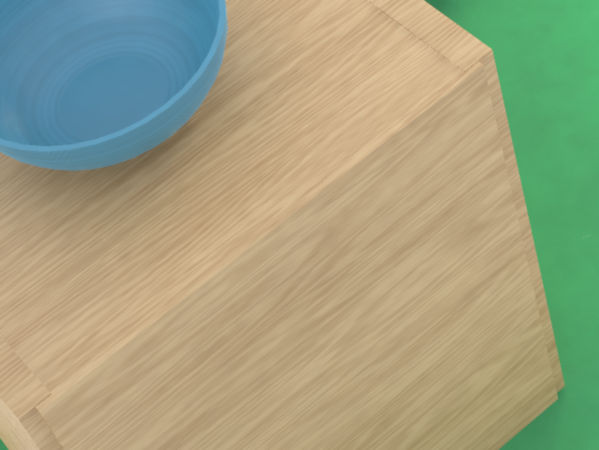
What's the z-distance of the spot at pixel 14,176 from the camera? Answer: Estimated at 84.9 centimetres.
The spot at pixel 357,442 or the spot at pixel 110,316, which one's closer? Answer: The closer one is the spot at pixel 110,316.
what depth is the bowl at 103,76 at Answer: Roughly 87.1 centimetres from the viewpoint.
